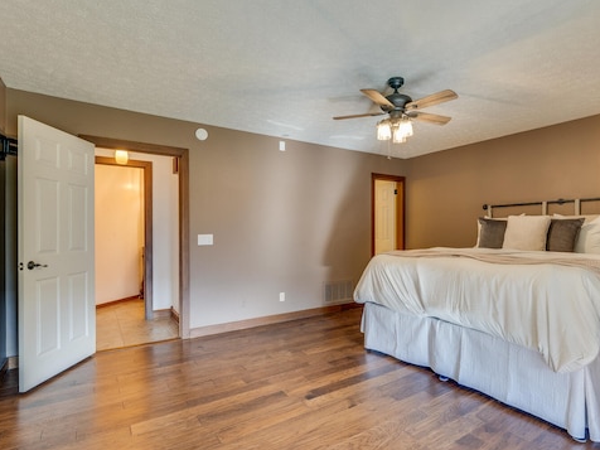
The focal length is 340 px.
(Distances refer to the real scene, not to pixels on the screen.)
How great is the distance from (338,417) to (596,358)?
1572 millimetres

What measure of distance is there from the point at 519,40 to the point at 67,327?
416 cm

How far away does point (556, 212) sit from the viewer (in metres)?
3.66

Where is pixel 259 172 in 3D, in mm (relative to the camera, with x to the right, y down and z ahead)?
(-483, -653, 4380)

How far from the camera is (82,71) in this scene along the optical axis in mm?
2887

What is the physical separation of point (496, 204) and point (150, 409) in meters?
4.34

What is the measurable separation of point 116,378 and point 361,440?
6.89 feet

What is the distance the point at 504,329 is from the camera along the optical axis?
2046 millimetres

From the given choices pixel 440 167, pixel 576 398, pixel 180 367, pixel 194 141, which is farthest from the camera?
pixel 440 167

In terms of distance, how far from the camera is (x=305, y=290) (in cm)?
467

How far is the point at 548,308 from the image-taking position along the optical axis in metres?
1.81

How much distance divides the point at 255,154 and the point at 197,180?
79cm

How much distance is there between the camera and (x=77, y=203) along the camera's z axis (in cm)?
330

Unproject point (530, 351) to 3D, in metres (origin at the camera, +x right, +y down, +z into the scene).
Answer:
(1.45, 0.80, 1.96)

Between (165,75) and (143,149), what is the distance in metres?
1.12

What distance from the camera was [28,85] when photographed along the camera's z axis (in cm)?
321

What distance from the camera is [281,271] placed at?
4506mm

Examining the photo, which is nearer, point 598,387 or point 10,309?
point 598,387

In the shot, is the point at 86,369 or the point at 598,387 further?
the point at 86,369

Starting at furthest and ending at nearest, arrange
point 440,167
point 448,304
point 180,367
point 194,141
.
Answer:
point 440,167 > point 194,141 > point 180,367 > point 448,304

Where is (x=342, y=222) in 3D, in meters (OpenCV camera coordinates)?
(0.65, -0.03, 4.99)

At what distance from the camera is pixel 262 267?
4383 mm

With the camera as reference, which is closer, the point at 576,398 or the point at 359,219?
the point at 576,398
